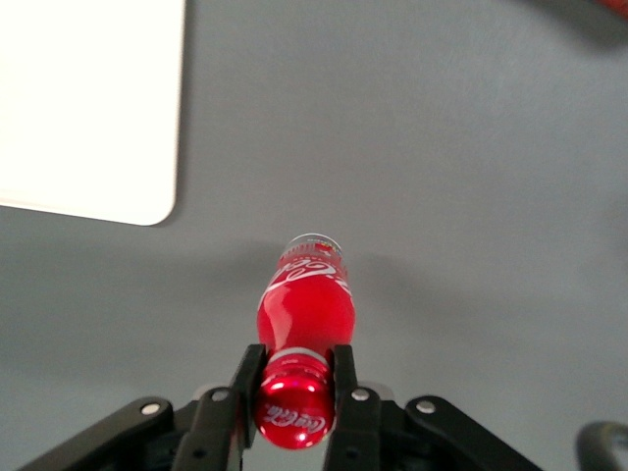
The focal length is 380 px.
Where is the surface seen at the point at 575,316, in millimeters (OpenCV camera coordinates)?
(298, 93, 434)

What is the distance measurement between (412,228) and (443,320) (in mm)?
117

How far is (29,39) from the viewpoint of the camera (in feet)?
1.241

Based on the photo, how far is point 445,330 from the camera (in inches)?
17.38

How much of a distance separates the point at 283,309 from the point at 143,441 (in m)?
0.093

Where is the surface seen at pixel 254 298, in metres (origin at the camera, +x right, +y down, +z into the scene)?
(-0.074, 0.073, 0.438)

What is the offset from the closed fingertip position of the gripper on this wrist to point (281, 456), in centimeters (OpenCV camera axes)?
(-3.9, 23.4, 33.2)

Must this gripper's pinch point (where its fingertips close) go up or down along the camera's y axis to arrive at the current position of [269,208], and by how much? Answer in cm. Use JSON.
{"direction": "up", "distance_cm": 8.3}

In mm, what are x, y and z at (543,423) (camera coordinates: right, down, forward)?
(280, 234, 467)

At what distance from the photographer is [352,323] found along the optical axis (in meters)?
0.203

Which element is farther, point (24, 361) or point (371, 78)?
point (24, 361)

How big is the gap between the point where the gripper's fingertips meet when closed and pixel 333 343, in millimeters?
23

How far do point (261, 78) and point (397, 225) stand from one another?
21.0cm

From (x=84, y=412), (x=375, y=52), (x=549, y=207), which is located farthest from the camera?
(x=84, y=412)

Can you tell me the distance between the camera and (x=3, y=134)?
39.9cm

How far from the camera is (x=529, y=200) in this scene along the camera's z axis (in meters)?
0.405

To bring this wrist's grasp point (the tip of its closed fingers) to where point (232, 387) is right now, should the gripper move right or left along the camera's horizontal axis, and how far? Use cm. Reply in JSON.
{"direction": "left", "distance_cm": 1.8}

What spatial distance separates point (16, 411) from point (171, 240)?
316 mm

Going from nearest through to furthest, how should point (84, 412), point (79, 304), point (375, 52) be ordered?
point (375, 52) < point (79, 304) < point (84, 412)

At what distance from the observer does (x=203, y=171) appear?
0.406 m

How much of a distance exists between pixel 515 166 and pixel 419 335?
0.707 ft

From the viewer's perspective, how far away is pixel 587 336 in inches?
17.29

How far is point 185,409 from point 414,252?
0.348 meters

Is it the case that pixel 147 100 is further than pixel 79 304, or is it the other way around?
pixel 79 304

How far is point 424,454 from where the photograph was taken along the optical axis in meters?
0.094

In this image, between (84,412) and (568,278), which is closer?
(568,278)

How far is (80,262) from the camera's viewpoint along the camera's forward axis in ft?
1.419
